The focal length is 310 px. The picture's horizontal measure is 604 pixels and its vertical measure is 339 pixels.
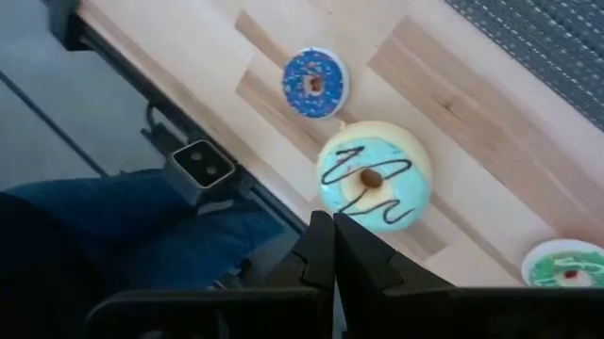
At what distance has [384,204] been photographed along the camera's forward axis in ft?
0.69

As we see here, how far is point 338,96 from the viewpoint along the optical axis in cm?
20.5

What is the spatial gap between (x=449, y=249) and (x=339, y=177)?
4.19 inches

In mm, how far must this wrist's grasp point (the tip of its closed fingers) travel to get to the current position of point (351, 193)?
111

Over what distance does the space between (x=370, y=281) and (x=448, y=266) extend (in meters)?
0.21

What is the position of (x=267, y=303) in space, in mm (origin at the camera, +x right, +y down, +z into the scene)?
(-4, 15, 35)

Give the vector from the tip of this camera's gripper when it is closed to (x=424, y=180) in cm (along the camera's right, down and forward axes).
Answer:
(6.6, -1.3, 8.6)

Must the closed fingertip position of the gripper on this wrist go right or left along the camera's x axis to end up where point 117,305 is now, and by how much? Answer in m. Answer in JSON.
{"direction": "left", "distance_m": 0.032}

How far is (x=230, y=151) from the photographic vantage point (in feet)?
0.92

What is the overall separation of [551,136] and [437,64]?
8.0 centimetres

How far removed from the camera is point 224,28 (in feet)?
0.78

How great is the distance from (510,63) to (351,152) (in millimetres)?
105

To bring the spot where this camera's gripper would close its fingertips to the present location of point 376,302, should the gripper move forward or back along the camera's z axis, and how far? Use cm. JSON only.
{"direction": "back", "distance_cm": 4.8}

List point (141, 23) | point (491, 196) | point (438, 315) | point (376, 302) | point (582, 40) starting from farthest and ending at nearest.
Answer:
point (141, 23) > point (491, 196) > point (582, 40) > point (376, 302) > point (438, 315)

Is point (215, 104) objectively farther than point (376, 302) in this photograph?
Yes

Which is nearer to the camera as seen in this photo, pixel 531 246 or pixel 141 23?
pixel 531 246

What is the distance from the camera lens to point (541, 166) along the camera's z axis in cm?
19.0

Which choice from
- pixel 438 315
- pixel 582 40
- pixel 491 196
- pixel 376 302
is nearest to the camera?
pixel 438 315

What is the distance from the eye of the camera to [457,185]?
0.21 meters

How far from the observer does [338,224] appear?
0.09 meters

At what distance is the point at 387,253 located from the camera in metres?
0.07

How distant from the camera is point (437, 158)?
0.21 m

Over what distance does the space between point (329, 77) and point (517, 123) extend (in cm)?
11.9

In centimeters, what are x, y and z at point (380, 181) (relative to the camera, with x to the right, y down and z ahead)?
(5.3, 0.7, 21.5)

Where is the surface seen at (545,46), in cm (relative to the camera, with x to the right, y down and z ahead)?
(13.1, -6.9, 16.6)

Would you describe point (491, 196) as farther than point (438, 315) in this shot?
Yes

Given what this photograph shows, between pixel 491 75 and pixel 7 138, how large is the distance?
7.778 feet
